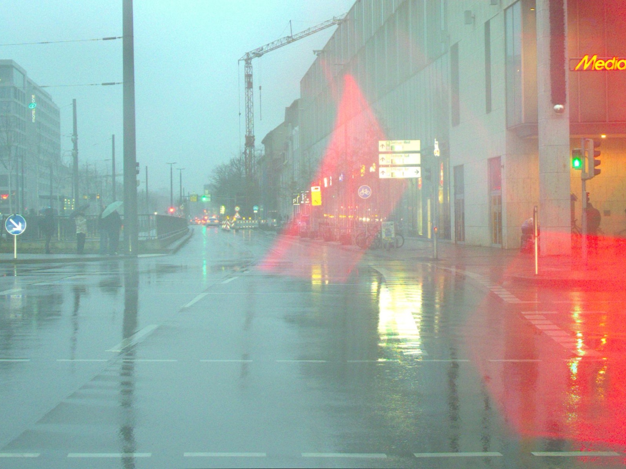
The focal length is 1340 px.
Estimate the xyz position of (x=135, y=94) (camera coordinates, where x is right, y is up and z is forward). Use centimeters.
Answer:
(-602, 474, 4544)

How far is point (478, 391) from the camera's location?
185 ft

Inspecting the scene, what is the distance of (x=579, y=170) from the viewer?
45.1 metres

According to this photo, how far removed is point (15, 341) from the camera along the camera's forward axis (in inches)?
1538

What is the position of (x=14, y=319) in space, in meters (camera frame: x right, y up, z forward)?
(-8.74, -2.49, 39.10)

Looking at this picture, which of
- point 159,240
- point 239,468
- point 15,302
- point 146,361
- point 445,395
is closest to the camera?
point 239,468

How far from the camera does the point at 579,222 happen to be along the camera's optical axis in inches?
1780

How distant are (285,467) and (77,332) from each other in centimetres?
3236

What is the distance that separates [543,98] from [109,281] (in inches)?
708

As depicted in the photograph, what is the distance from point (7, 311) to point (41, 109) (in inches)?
235

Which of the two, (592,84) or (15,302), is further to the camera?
(592,84)

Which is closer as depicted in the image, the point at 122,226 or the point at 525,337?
the point at 122,226

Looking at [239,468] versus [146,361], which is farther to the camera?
[146,361]

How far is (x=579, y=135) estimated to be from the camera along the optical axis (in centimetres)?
4514

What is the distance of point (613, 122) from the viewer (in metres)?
48.7

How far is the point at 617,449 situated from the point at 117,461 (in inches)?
125

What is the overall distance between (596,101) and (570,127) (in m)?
3.86

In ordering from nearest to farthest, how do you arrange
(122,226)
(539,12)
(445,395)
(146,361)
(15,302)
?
(146,361) → (15,302) → (122,226) → (539,12) → (445,395)

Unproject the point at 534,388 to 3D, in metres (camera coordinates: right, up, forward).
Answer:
(8.02, -5.53, 48.71)

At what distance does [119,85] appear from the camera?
39.6 meters

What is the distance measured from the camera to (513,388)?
56094 millimetres

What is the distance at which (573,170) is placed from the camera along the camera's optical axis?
45174 millimetres

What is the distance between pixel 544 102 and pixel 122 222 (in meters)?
15.8
